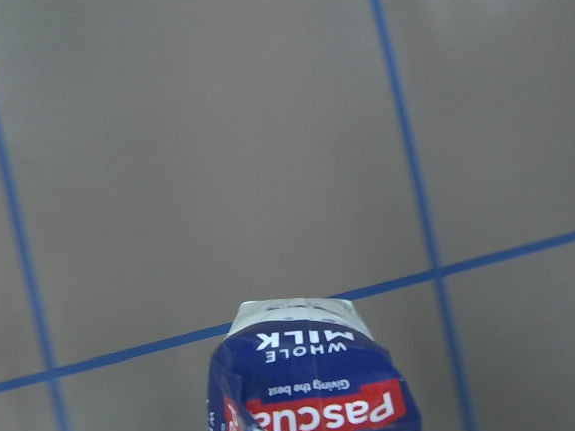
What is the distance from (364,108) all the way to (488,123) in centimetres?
12.6

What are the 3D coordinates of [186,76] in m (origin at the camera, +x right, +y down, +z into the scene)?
(-0.097, -0.135, 0.452)

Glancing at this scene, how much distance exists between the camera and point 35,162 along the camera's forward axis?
1.462 feet

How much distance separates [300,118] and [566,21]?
28.4cm

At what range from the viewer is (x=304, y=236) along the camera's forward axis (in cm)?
46.2

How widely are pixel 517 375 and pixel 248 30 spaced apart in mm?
434

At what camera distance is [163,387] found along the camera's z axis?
0.46 metres

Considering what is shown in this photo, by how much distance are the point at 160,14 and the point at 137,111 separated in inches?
3.76

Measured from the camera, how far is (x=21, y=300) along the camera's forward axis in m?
0.45

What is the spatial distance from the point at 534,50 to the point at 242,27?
291 mm

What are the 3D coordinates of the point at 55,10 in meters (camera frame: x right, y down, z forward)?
(-0.222, -0.196, 0.443)

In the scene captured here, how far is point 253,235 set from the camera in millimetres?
459

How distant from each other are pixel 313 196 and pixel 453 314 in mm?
183

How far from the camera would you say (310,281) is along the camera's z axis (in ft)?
1.52

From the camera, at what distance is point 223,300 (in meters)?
0.46

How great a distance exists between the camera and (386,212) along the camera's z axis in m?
0.47

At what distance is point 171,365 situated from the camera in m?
0.46

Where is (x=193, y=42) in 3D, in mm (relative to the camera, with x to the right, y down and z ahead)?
(-90, -167, 451)
